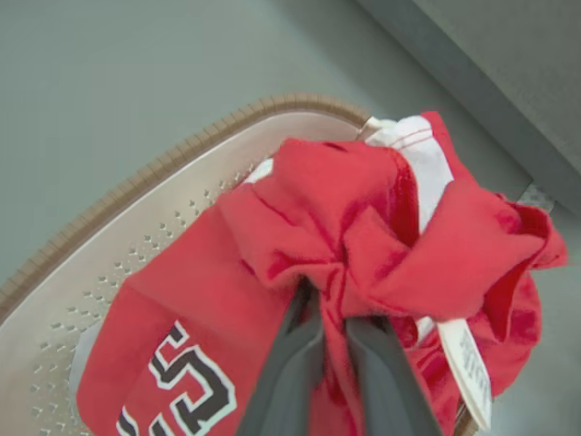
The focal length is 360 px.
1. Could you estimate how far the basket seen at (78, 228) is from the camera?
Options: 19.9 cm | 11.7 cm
19.9 cm
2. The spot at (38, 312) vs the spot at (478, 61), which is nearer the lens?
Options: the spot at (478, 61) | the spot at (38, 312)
the spot at (38, 312)
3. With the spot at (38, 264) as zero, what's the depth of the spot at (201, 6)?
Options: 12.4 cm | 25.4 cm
25.4 cm
